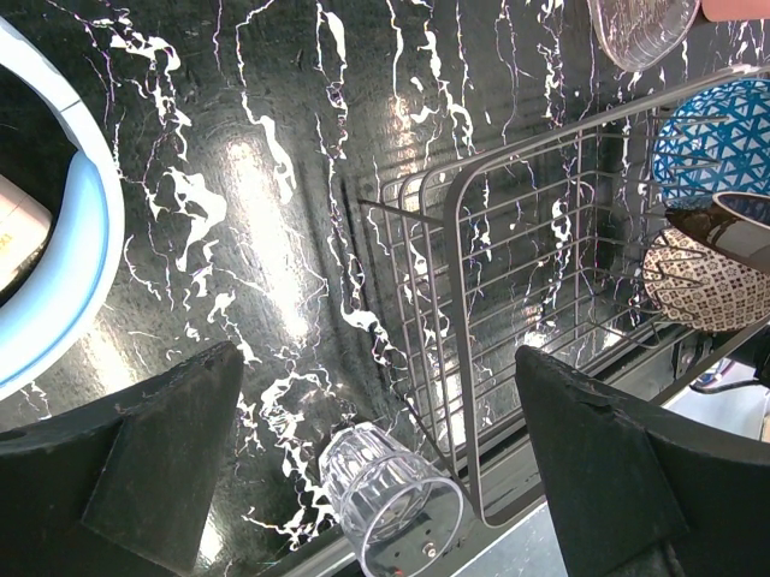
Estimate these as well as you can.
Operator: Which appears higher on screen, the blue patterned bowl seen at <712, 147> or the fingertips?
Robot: The blue patterned bowl seen at <712, 147>.
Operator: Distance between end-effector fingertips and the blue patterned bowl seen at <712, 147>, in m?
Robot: 0.446 m.
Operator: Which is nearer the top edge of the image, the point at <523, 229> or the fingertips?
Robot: The point at <523, 229>.
